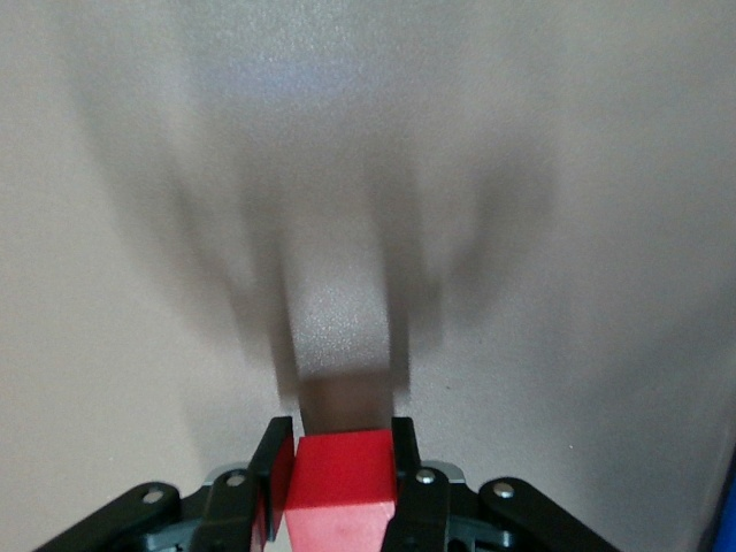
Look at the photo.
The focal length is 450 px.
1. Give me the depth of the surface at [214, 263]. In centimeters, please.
It's 15.0 cm away.
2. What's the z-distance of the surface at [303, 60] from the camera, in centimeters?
Around 12.9 cm.
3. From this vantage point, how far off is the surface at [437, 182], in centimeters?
Roughly 14.3 cm from the viewpoint.
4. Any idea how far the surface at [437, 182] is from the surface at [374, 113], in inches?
It's about 1.2 in.
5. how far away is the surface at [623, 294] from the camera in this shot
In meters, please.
Estimated at 0.160 m.
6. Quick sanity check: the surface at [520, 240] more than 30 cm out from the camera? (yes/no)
No
